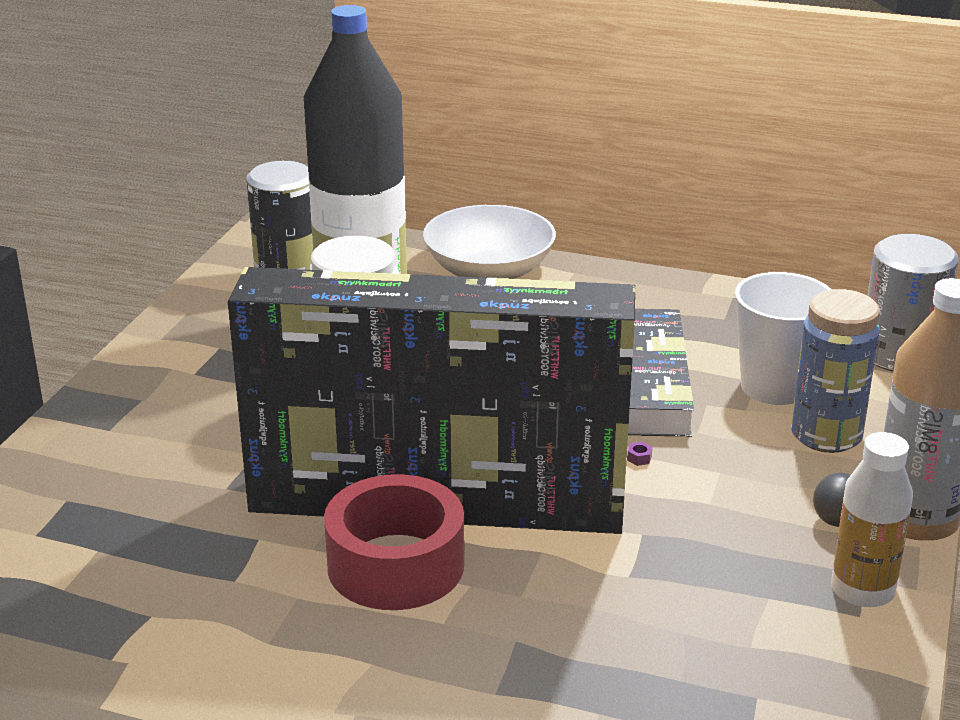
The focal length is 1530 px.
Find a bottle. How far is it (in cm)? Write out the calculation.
Pixel: (873, 524)
Opposite edges: (841, 514), (907, 525)
Span in pixels = sqrt((907 - 841)**2 + (525 - 514)**2) = 67 px
True span ~ 4.6 cm
Distance = focal length * true span / span in pixels = 1530 * 4.6 / 67 = 105.0 cm
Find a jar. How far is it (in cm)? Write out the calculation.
Pixel: (835, 370)
Opposite edges: (824, 451), (846, 290)
Span in pixels = sqrt((846 - 824)**2 + (451 - 290)**2) = 162 px
True span ~ 13.7 cm
Distance = focal length * true span / span in pixels = 1530 * 13.7 / 162 = 129.4 cm
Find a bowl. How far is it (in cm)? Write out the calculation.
Pixel: (489, 241)
Opposite edges: (424, 238), (552, 244)
Span in pixels = sqrt((552 - 424)**2 + (244 - 238)**2) = 128 px
True span ~ 13.2 cm
Distance = focal length * true span / span in pixels = 1530 * 13.2 / 128 = 157.8 cm
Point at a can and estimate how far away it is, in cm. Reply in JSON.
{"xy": [906, 287], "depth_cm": 136.3}
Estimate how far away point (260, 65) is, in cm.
450.0
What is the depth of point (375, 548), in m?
1.112
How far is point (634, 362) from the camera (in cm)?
137.3
